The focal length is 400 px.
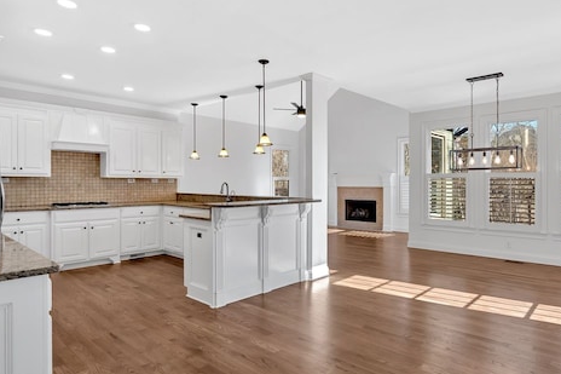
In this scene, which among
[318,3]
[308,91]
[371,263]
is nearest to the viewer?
[318,3]

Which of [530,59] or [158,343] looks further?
[530,59]

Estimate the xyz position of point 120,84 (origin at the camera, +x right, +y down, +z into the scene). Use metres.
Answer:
(-2.31, -1.49, 6.06)

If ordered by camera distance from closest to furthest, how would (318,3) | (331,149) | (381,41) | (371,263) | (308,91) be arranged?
(318,3) → (381,41) → (308,91) → (371,263) → (331,149)

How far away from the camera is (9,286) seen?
1473 mm

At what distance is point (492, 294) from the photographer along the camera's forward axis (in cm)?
424

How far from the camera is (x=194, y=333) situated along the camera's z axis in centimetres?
340

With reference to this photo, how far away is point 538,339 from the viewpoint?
299 centimetres

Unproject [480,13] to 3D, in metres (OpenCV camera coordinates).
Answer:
(1.71, -1.48, 3.26)

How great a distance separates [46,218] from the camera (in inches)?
230

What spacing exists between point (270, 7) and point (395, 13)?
1.06 metres

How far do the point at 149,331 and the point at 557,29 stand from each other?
4.60m

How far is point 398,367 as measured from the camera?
263 centimetres

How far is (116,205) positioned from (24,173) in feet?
4.15

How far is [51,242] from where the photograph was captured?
583cm

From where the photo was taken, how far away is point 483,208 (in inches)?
255

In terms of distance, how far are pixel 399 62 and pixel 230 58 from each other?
1.99 m

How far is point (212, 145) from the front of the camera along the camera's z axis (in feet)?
28.7

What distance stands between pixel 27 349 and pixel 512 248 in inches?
259

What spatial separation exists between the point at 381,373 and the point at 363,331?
76 centimetres

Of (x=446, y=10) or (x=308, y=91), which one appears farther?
(x=308, y=91)

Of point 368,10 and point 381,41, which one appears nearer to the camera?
point 368,10

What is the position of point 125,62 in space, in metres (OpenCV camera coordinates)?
(-1.84, -1.49, 4.99)
